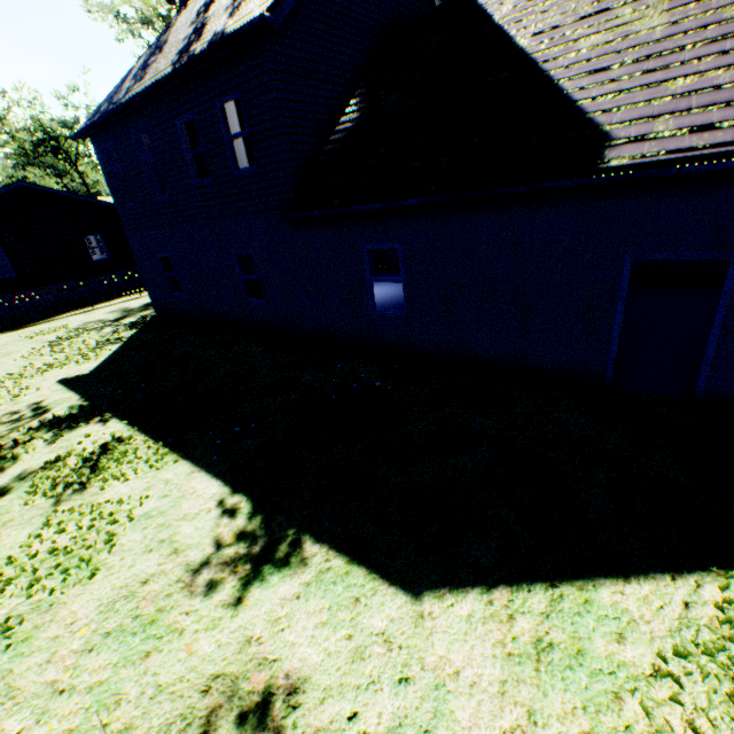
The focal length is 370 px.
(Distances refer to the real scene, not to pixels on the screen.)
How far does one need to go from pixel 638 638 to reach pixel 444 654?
5.14 feet

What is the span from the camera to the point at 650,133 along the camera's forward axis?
16.0 ft

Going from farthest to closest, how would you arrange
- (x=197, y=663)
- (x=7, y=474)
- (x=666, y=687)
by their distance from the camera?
1. (x=7, y=474)
2. (x=197, y=663)
3. (x=666, y=687)

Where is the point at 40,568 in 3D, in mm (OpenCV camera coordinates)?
(-3879, 2393, 4363)

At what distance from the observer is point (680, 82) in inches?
198

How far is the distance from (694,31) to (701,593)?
7.36 meters

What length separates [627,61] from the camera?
5.66 m

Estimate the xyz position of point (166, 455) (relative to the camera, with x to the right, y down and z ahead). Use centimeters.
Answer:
(-336, 149, 617)

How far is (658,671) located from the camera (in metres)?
2.71

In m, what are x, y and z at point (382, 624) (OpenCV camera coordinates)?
(0.14, 2.32, 3.31)

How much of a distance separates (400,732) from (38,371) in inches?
527

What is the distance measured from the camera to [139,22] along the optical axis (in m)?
23.2

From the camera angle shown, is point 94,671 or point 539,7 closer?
point 94,671

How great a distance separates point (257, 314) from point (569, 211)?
353 inches

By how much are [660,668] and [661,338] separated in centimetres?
709

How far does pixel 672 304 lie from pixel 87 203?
30.2 meters

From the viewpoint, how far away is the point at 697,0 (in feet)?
18.2

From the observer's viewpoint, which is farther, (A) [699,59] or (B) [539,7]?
(B) [539,7]

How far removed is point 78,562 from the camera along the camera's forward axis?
4297 millimetres

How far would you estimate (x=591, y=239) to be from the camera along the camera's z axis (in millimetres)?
5621

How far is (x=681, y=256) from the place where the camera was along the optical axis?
5.07 meters

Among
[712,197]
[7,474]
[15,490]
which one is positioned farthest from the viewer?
[7,474]

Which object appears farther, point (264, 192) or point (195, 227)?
point (195, 227)
